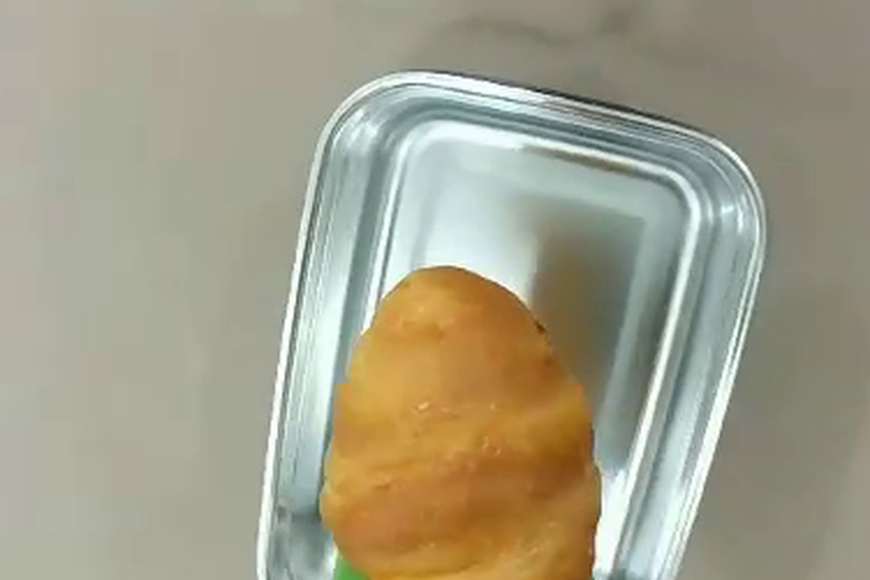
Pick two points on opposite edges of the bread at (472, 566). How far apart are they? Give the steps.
Actual size ≈ 3.3 cm
Edge pixels: (352, 566), (591, 566)
Apparent size = 591 - 352 = 239 px
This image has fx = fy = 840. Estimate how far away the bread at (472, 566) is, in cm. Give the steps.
Distance from the camera = focal length × actual size / apparent size = 840 × 3.3 / 239 = 11.6 cm
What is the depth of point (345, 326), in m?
0.266
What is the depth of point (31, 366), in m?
0.318
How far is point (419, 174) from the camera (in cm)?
27.0
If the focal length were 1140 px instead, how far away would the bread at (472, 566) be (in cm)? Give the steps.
Distance from the camera = focal length × actual size / apparent size = 1140 × 3.3 / 239 = 15.7 cm
